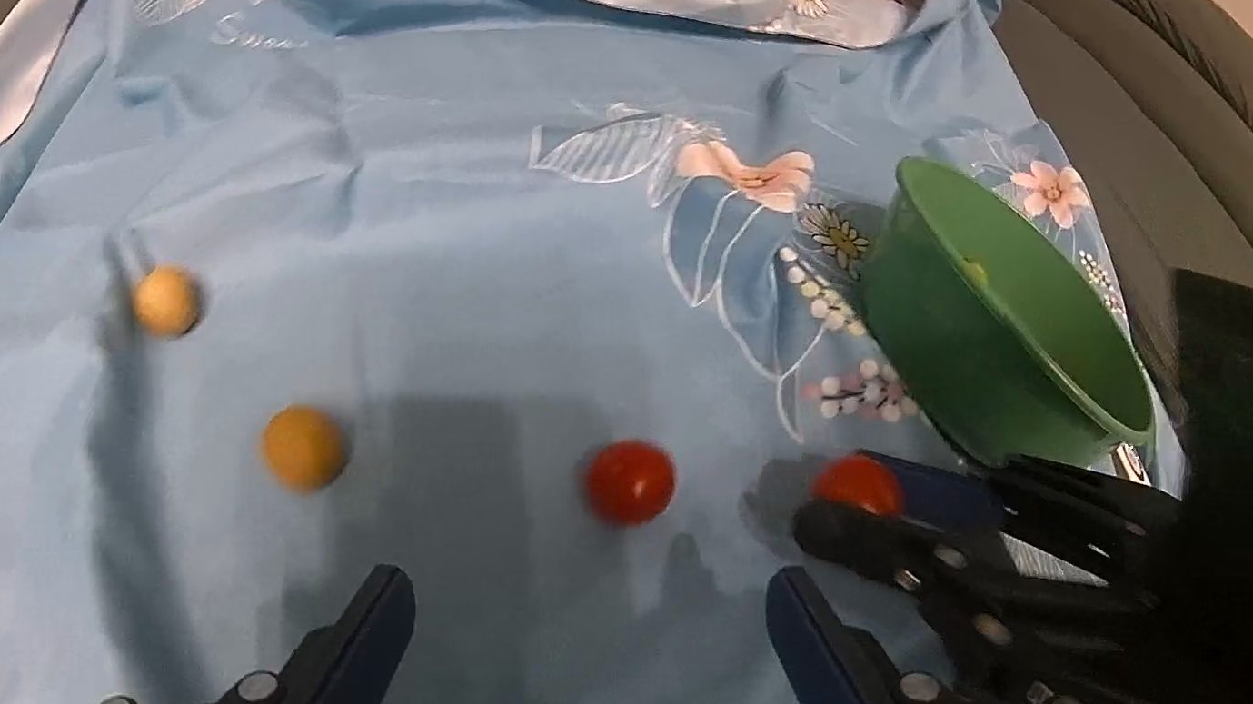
Vertical direction in the photo, the small red tomato at pixel (630, 480) to the blue flowered cloth at pixel (508, 226): up.
The way the small red tomato at pixel (630, 480) must go, vertically in the frame, to land at the green bowl at pixel (988, 324) is up.
The side of the image the small red tomato at pixel (630, 480) must move toward to reach the green bowl at pixel (988, 324) is the right.
Moving the green bowl at pixel (988, 324) over to the blue flowered cloth at pixel (508, 226) requires a horizontal shift in the frame to the left.
